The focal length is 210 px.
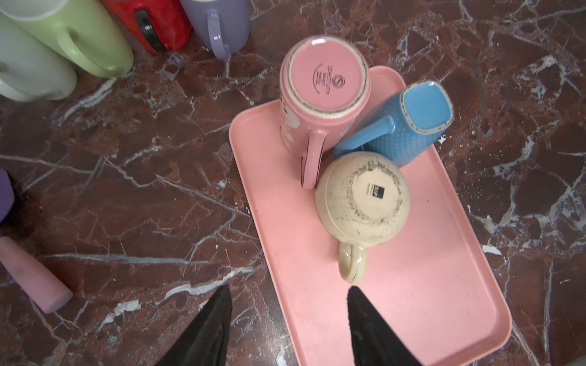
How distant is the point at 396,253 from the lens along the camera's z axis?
0.276m

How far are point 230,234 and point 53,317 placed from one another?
0.231 meters

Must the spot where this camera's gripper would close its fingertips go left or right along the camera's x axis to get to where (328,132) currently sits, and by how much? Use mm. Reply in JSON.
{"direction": "right", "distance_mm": 35}

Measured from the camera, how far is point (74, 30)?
221 mm

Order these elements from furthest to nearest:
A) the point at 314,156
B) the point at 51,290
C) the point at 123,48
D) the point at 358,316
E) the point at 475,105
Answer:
the point at 475,105
the point at 123,48
the point at 51,290
the point at 314,156
the point at 358,316

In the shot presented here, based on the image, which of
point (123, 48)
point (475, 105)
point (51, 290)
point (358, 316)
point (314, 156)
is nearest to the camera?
point (358, 316)

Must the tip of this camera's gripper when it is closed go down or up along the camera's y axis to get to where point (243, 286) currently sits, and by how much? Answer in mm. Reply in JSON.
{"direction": "down", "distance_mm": 75}

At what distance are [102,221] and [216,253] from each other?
15.7 cm

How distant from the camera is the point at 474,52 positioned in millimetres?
336

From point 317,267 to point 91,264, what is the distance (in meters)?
0.292

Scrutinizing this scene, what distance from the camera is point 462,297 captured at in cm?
27.0

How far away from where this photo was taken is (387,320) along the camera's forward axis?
263mm

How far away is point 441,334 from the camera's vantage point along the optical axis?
26.2 centimetres

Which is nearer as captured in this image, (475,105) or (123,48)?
(123,48)

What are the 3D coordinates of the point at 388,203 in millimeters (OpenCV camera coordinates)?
(93, 19, 197)

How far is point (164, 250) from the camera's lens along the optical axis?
0.886 ft

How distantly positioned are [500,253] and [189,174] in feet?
1.456

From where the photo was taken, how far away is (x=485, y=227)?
290mm

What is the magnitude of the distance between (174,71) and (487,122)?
0.487 meters

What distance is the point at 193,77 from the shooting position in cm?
31.1

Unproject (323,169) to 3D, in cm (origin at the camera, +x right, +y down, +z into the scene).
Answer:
(4.4, -1.7, 28.9)

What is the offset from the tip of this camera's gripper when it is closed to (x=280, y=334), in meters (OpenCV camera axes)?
(-0.013, 0.128, 0.164)

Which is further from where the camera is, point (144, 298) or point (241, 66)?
point (241, 66)

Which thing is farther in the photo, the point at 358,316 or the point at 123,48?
the point at 123,48

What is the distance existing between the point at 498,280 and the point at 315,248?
25.2 cm

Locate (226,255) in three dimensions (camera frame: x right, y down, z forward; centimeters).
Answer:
(-8.6, 9.0, 27.2)

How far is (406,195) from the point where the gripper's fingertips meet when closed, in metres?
0.160
